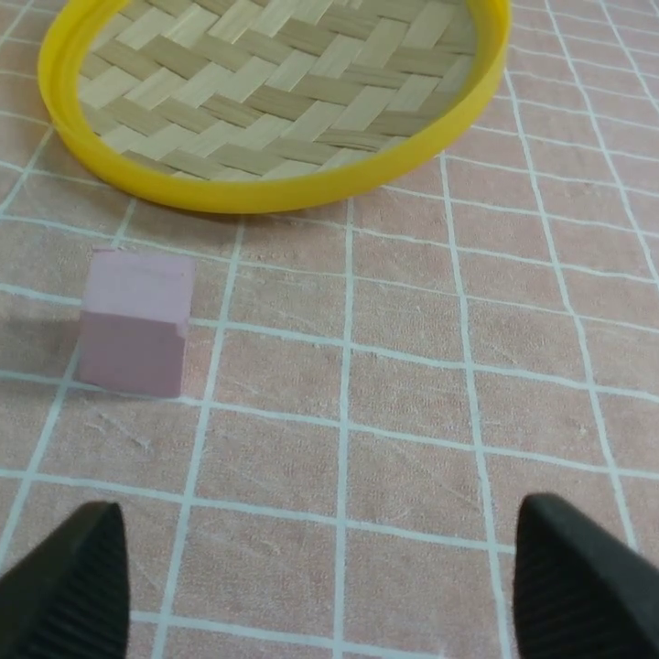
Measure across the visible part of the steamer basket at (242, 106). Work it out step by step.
True span ≈ 20.0 cm
Edges: (48, 106), (484, 106)
Span in the image = 484 − 48 = 436 px
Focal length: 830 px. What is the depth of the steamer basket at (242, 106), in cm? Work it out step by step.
Distance = focal length × true span / span in the image = 830 × 20.0 / 436 = 38.1 cm
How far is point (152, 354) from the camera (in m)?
0.274
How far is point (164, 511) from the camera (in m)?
0.255
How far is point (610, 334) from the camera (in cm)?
34.9
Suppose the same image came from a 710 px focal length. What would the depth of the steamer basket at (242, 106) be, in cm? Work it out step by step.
Distance = focal length × true span / span in the image = 710 × 20.0 / 436 = 32.6 cm
